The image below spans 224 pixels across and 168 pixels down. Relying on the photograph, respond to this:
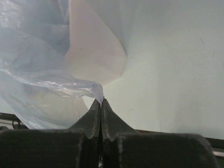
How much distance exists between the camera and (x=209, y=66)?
37.0 cm

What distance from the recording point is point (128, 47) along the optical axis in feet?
1.492

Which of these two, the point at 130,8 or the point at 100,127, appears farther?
the point at 130,8

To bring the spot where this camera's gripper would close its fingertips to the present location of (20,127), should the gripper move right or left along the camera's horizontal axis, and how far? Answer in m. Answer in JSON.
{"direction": "left", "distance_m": 0.410}

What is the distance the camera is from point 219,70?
0.363m

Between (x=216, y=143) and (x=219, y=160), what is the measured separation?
0.118 ft

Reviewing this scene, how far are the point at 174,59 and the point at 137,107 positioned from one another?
0.539 ft

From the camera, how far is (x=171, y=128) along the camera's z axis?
0.403m

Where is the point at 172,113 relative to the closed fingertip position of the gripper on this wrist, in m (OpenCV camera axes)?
(0.167, 0.060, 0.254)

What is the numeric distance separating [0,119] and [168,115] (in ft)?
2.625

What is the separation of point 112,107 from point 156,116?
13.4 cm

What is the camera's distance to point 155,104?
420mm

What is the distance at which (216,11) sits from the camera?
36.6 cm

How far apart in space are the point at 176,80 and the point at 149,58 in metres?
0.094

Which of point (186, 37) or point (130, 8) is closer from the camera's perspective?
point (186, 37)

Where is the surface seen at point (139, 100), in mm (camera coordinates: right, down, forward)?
(79, 48, 438)

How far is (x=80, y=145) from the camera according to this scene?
0.033 meters

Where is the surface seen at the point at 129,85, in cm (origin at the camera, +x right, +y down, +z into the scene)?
(4.9, 0.5, 45.2)

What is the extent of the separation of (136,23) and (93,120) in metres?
0.416

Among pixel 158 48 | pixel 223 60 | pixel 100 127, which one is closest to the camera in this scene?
pixel 100 127

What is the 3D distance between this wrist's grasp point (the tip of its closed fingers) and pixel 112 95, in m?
0.326

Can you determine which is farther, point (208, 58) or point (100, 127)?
point (208, 58)

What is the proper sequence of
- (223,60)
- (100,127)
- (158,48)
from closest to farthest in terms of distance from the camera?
(100,127), (223,60), (158,48)

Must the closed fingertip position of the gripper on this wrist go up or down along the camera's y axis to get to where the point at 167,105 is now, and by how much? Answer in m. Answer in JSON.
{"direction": "down", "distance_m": 0.041}

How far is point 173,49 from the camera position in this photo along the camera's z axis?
1.323ft

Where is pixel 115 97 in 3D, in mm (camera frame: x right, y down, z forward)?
(12, 43, 469)

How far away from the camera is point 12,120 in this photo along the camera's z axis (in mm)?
690
